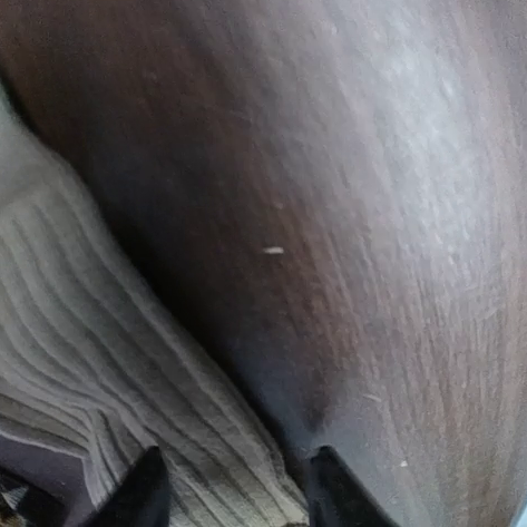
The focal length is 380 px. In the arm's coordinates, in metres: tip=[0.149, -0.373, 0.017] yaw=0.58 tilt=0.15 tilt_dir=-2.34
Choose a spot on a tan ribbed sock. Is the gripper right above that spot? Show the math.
Tan ribbed sock: pixel (18, 321)
Going straight down, the gripper lands at: (238, 465)
Error right in the image ~ -0.049 m
Error up in the image ~ 0.045 m
Image right, in the arm's axes = (cos(yaw), sin(yaw)) = (cos(0.58), sin(0.58)) = (0.836, 0.548)
Image up, in the arm's axes = (-sin(yaw), cos(yaw)) = (-0.548, 0.836)
Move = error right * image right + error up * image up = -0.049 * (0.836, 0.548) + 0.045 * (-0.548, 0.836) = (-0.066, 0.011) m
Goal = tip + move = (0.149, -0.373) + (-0.066, 0.011) = (0.083, -0.362) m
Distance to move = sqrt((-0.066)**2 + 0.011**2) = 0.067 m
Lined up (within 0.02 m)? 0.067 >= 0.02, so no
